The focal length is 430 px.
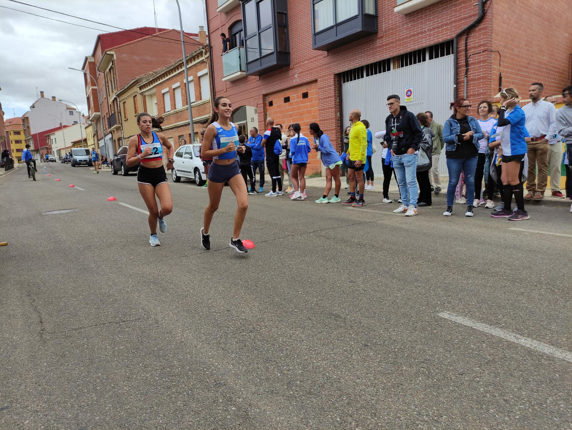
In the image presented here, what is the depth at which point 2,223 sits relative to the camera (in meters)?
8.59

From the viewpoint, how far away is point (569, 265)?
4.38 metres

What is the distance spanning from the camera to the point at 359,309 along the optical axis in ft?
11.4

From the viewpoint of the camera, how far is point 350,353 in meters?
2.77

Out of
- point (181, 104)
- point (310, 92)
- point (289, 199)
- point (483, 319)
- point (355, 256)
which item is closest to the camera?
point (483, 319)

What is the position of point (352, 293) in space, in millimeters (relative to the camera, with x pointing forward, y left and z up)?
(3842, -593, -703)

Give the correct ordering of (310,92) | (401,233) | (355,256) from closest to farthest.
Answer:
(355,256) < (401,233) < (310,92)

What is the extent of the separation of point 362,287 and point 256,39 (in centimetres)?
1782

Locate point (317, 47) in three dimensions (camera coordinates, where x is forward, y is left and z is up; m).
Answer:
(15.91, -1.18, 6.19)

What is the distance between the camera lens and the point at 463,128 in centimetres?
714

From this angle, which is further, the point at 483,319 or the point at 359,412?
the point at 483,319

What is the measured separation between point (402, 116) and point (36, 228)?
6914 millimetres

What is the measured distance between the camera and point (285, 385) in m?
2.45

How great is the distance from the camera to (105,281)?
14.8ft

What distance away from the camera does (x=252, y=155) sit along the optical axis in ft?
40.1

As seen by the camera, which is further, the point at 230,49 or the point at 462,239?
the point at 230,49

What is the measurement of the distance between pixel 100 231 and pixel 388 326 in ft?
18.9

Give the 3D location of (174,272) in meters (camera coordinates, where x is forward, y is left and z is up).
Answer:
(4.77, 1.24, -0.63)

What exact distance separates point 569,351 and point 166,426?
2.41m

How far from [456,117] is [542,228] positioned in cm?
226

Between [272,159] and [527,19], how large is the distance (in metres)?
8.97

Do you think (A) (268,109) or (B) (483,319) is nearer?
(B) (483,319)

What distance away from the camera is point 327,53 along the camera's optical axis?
16.4m
